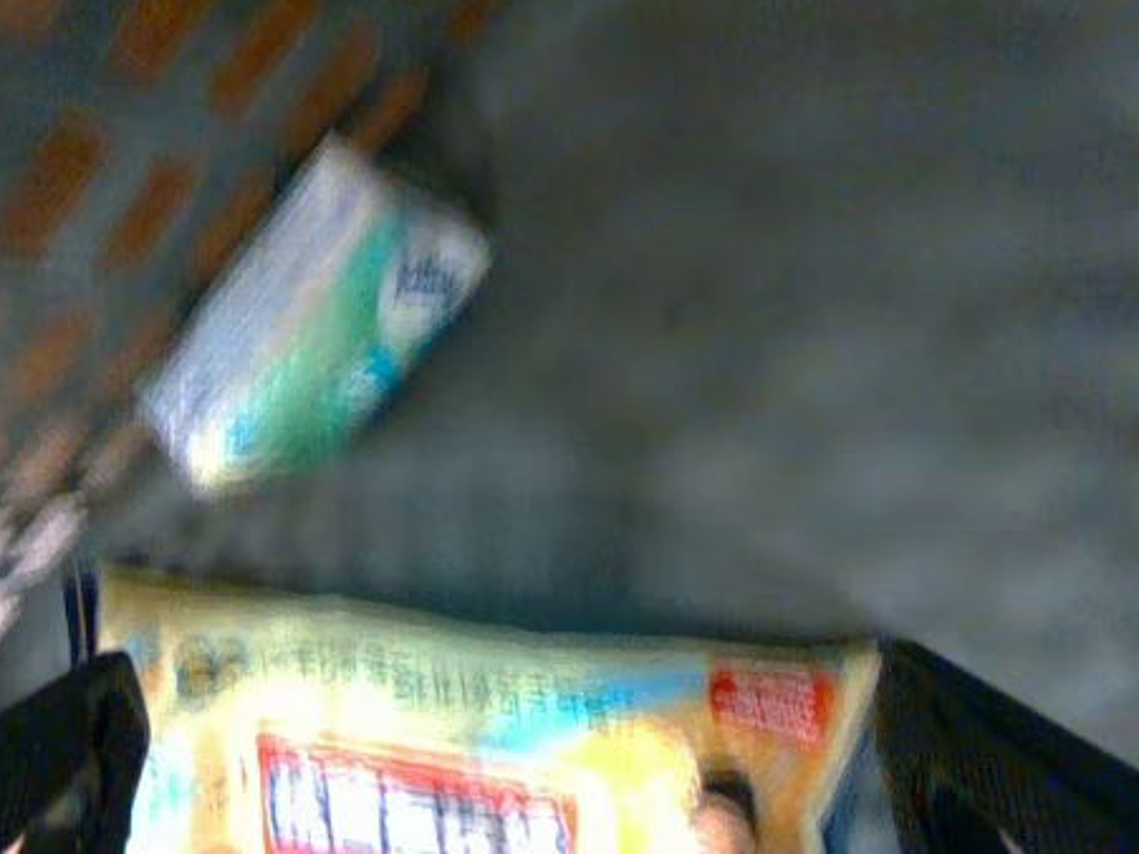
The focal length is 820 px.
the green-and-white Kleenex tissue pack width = 0.05 m
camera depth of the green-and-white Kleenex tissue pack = 0.17 m
